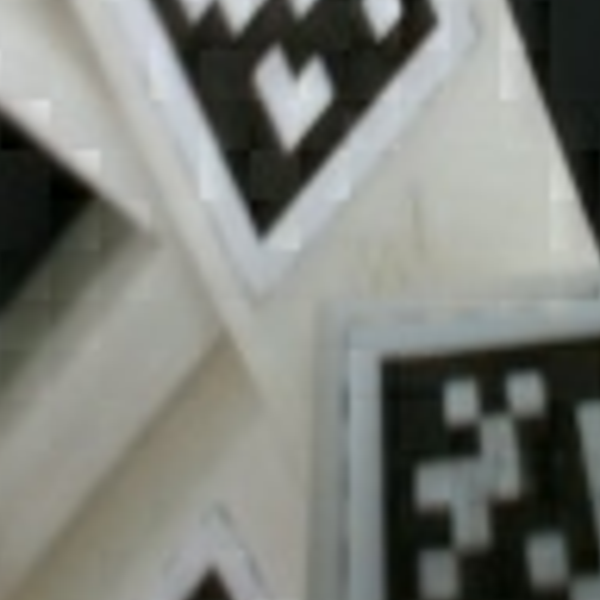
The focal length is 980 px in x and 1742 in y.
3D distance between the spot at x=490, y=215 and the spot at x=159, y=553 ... 5.5 centimetres.
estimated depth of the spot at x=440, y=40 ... 13.4 centimetres.
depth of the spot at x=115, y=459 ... 16.2 centimetres.
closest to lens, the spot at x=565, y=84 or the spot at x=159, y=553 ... The spot at x=159, y=553.
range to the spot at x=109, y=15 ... 13.7 centimetres.
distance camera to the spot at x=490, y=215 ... 13.9 centimetres.
